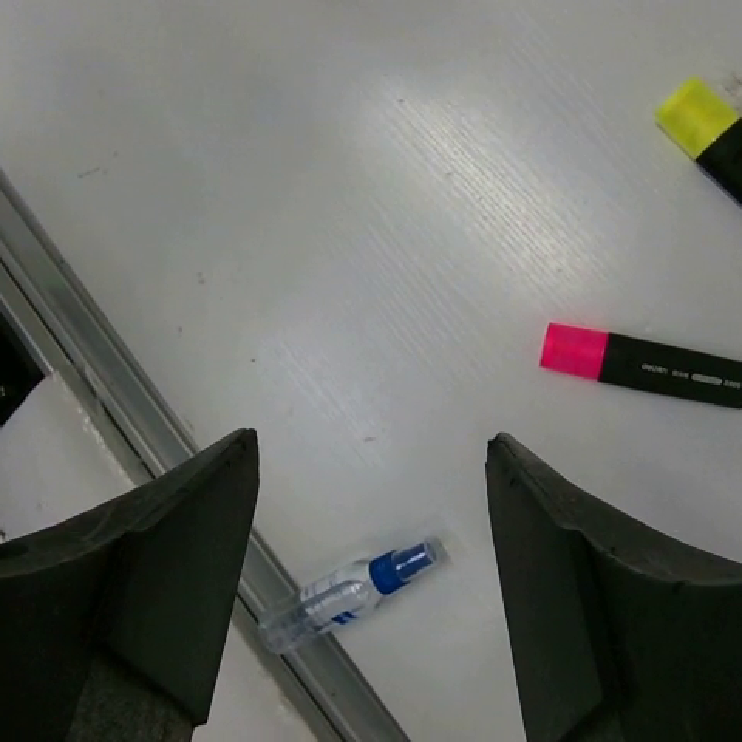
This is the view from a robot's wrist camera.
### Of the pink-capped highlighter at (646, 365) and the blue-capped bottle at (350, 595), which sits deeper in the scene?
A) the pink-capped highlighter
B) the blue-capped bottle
B)

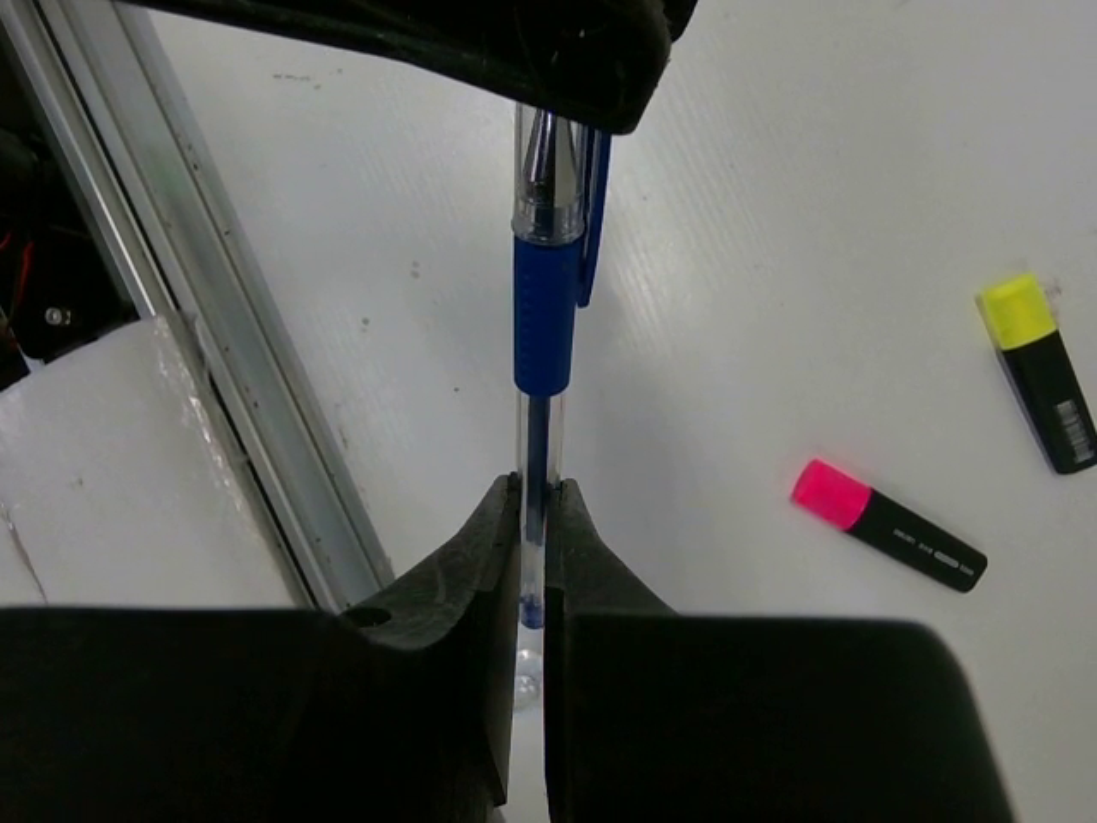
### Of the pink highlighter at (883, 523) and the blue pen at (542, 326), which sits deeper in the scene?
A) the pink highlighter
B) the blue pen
A)

